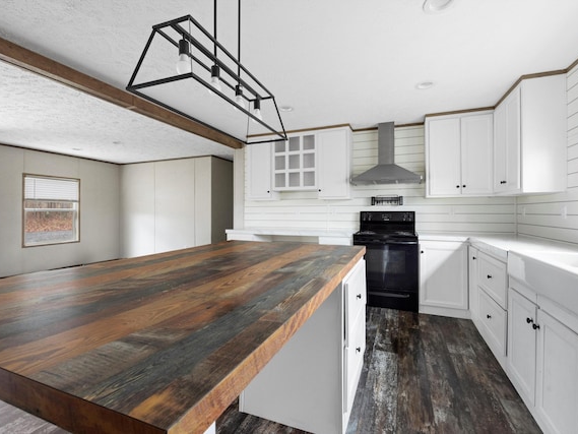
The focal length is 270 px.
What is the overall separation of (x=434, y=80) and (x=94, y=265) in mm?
3118

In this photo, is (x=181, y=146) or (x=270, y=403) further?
(x=181, y=146)

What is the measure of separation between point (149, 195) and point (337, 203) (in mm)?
4918

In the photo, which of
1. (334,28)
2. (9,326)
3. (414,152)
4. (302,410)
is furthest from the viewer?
(414,152)

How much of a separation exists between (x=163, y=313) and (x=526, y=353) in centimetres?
211

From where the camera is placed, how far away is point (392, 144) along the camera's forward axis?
12.3 ft

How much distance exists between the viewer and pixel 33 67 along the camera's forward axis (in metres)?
2.29

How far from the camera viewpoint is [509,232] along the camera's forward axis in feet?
10.9

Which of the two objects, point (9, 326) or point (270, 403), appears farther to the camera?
point (270, 403)

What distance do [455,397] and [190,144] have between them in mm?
5173

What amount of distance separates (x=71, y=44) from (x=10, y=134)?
12.4 ft

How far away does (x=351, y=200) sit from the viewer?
4139 millimetres

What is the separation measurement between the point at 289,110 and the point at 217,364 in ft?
11.0

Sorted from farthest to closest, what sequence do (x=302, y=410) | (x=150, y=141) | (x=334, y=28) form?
(x=150, y=141), (x=334, y=28), (x=302, y=410)

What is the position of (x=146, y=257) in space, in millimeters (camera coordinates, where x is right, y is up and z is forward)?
(-840, -241, 1655)

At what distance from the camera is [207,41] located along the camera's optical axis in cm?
212

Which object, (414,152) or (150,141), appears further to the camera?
(150,141)

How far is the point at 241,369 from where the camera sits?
51 cm

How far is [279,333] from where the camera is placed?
2.16 feet

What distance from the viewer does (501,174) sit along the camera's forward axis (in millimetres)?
2880

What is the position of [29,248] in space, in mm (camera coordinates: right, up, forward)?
(-5151, -627, 5658)

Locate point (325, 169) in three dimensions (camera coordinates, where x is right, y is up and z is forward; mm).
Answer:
(549, 707, 4016)

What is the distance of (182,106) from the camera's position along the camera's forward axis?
340cm
